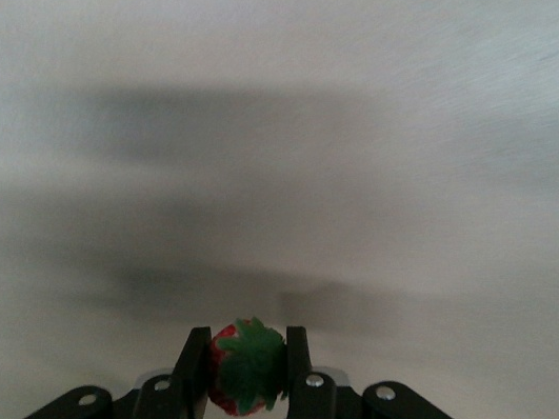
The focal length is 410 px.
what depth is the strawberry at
It's about 13.6 cm away.
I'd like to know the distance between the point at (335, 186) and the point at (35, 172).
Just about 15.7 cm.
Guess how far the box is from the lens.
No box in view, so I can't say.
